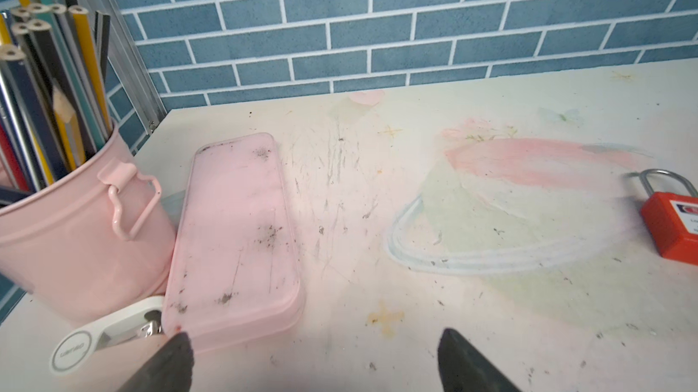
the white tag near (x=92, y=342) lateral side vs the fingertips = left
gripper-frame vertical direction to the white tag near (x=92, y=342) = down
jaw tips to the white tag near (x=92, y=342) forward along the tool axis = 0.056 meters
